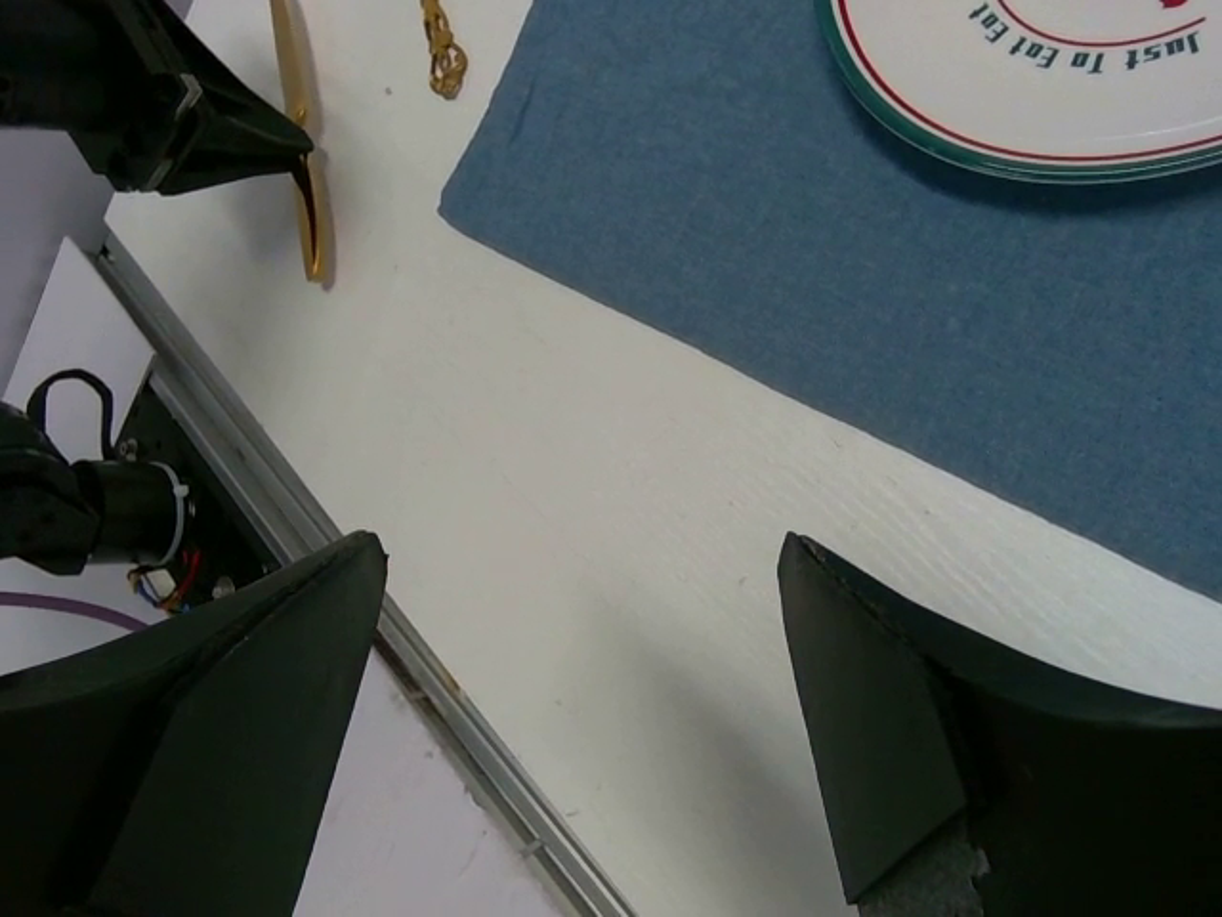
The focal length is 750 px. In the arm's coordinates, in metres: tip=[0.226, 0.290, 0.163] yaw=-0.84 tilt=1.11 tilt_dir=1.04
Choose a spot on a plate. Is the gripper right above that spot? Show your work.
Plate: at (1033, 90)
Spot straight below the gripper: (808, 563)
Error right in the picture: about 0.084 m
Error up in the picture: about 0.152 m
Picture right, in the arm's axes = (cos(yaw), sin(yaw)) = (cos(-0.84), sin(-0.84)) = (0.667, -0.745)
Picture up, in the arm's axes = (-sin(yaw), cos(yaw)) = (0.745, 0.667)
Move = error right * picture right + error up * picture up = 0.084 * (0.667, -0.745) + 0.152 * (0.745, 0.667) = (0.169, 0.039) m
Target = tip + move = (0.226, 0.290) + (0.169, 0.039) = (0.395, 0.329) m
Distance to move = sqrt(0.169^2 + 0.039^2) = 0.173 m
Lined up (within 0.02 m)? 0.173 >= 0.02, so no
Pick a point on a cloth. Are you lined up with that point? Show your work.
Cloth: at (676, 157)
Spot straight below the gripper: (808, 563)
Error right in the picture: about -0.048 m
Error up in the picture: about 0.169 m
Picture right, in the arm's axes = (cos(yaw), sin(yaw)) = (cos(-0.84), sin(-0.84)) = (0.667, -0.745)
Picture up, in the arm's axes = (-sin(yaw), cos(yaw)) = (0.745, 0.667)
Move = error right * picture right + error up * picture up = -0.048 * (0.667, -0.745) + 0.169 * (0.745, 0.667) = (0.094, 0.148) m
Target = tip + move = (0.226, 0.290) + (0.094, 0.148) = (0.320, 0.438) m
Distance to move = sqrt(0.094^2 + 0.148^2) = 0.175 m
Lined up (within 0.02 m)? 0.175 >= 0.02, so no
